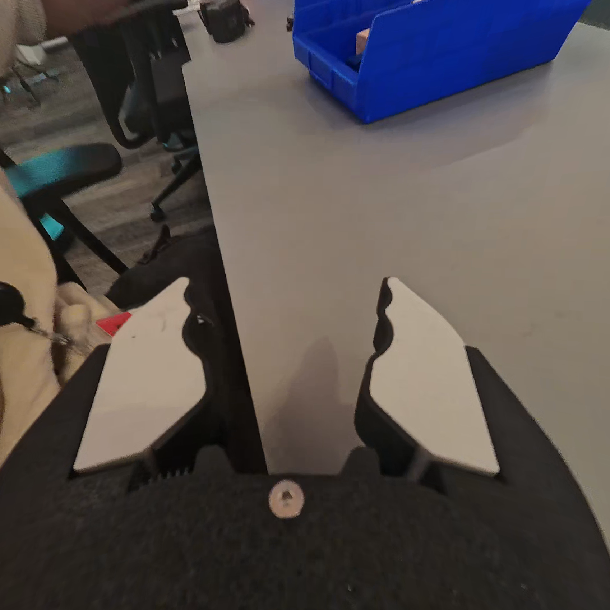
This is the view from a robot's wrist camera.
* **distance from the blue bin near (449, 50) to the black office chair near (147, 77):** 89.2 centimetres
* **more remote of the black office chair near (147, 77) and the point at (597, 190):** the black office chair near (147, 77)
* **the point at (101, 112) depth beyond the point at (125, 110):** 130.1 centimetres
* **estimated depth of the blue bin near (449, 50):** 31.5 centimetres
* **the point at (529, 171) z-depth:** 27.8 centimetres
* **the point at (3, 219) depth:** 21.9 centimetres
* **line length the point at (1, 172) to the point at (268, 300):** 26.7 centimetres
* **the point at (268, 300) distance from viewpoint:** 23.2 centimetres
